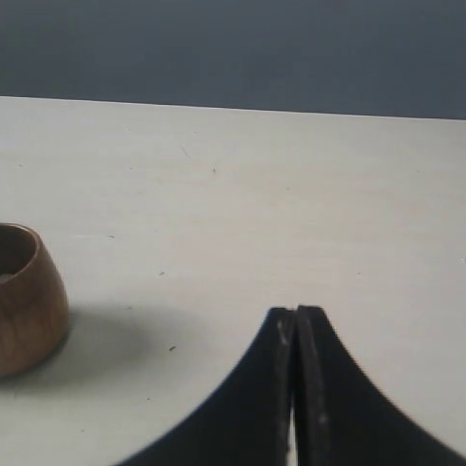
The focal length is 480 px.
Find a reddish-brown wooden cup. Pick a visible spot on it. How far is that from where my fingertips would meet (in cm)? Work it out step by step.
Where the fingertips would meet: at (297, 340), depth ~ 12.0 cm
Reddish-brown wooden cup: at (27, 298), depth ~ 27.3 cm
Ahead = object depth - fingertip depth = 27.3 - 12.0 = 15.3 cm
Right of the fingertips ~ -15.3 cm
Down from the fingertips ~ 1.6 cm
Total distance = sqrt(ahead**2 + right**2 + down**2) = sqrt(15.3**2 + (-15.3)**2 + 1.6**2) = 21.7 cm
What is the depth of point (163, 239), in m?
0.422
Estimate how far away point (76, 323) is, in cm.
33.8
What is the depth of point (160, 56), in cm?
91.7
